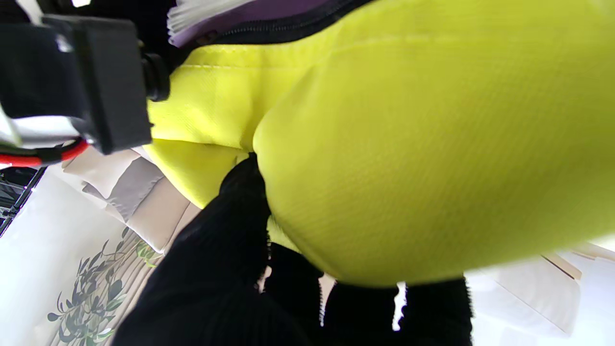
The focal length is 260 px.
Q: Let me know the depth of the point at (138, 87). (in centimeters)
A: ~8.3 cm.
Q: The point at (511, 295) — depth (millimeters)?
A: ~452 mm.
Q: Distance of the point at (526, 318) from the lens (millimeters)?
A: ~438 mm.
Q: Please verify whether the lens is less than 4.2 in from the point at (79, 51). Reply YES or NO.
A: YES.
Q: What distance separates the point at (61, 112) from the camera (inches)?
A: ~3.3 in.
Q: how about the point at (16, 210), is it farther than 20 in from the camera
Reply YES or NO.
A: YES.
